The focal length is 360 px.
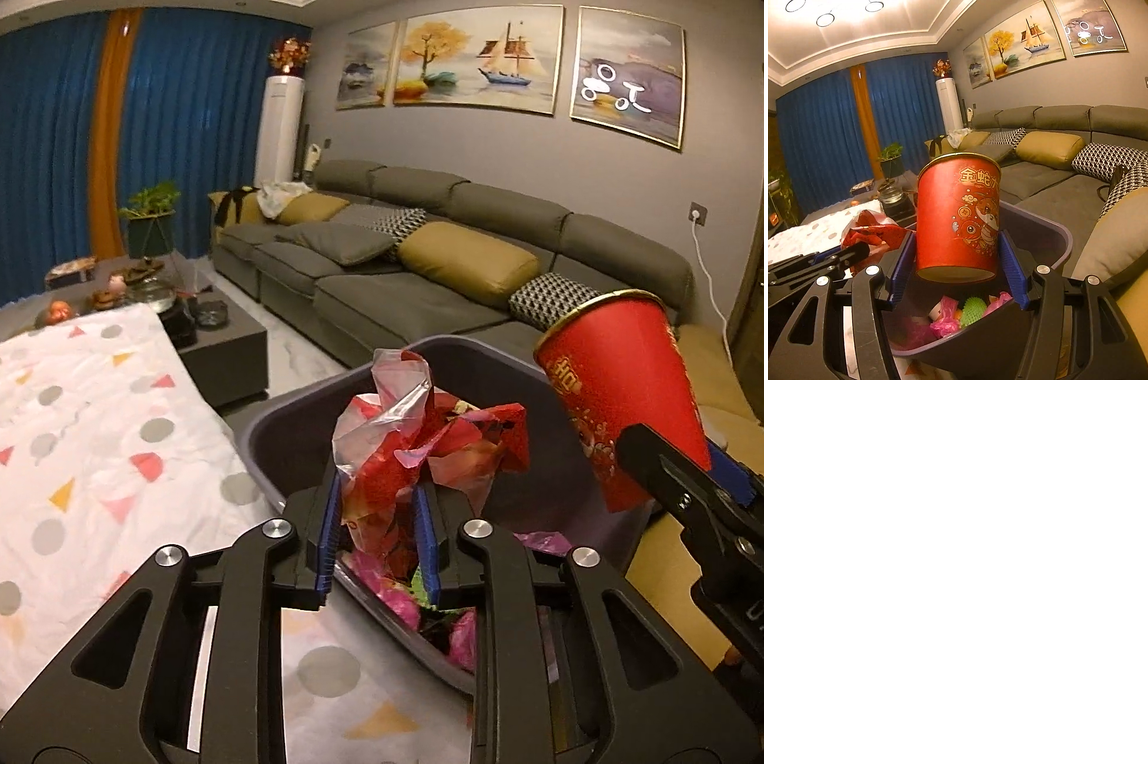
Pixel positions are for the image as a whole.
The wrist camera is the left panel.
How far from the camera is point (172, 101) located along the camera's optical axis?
5.966 ft

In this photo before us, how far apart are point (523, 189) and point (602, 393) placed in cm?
188.4

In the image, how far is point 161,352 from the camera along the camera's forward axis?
342 millimetres

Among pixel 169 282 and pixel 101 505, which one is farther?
pixel 169 282

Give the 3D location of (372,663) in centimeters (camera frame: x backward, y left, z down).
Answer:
(-13.9, 0.4, 14.1)

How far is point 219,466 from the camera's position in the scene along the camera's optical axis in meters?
0.234

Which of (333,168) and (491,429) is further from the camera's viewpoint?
(333,168)

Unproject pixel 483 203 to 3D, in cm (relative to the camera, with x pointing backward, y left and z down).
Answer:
(-156.9, -50.4, -87.9)

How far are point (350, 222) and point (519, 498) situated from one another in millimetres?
1868

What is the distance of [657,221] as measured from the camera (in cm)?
113.2

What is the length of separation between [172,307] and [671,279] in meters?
1.727

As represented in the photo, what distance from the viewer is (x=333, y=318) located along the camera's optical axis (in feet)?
4.493

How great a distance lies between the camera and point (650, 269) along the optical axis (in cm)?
110.1

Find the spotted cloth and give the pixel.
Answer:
[60, 423]

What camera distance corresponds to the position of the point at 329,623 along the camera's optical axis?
0.156m

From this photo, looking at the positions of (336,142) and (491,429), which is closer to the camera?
(491,429)

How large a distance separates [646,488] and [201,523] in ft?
0.756

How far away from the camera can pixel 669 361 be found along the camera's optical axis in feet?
0.344
